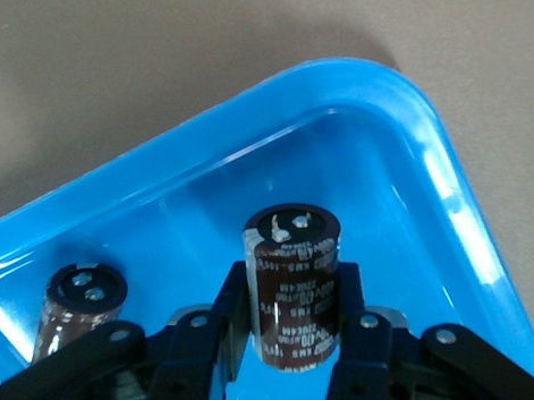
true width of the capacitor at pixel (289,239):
2.7 centimeters
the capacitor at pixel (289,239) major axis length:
5.3 centimeters
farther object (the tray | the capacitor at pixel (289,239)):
the tray
